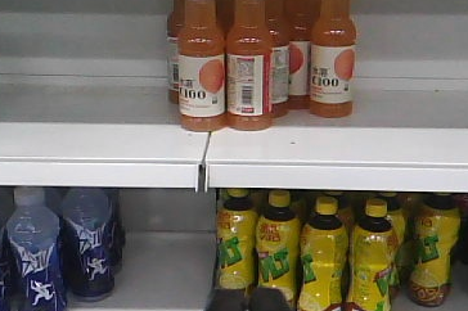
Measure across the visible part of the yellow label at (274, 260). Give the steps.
Physical size ≈ 5.7 cm
Edge pixels: (258, 260), (297, 262)
Apparent size = √((297 − 258)² + (262 − 260)²) = 39 px
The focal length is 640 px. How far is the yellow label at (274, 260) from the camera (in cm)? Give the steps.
Depth = focal length × physical size ÷ apparent size = 640 × 5.7 ÷ 39 = 93.5 cm
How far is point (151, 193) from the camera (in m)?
1.206
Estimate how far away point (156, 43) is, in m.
1.081
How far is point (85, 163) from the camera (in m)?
0.785
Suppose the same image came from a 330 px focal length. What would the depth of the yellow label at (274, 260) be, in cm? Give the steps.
Depth = focal length × physical size ÷ apparent size = 330 × 5.7 ÷ 39 = 48.2 cm
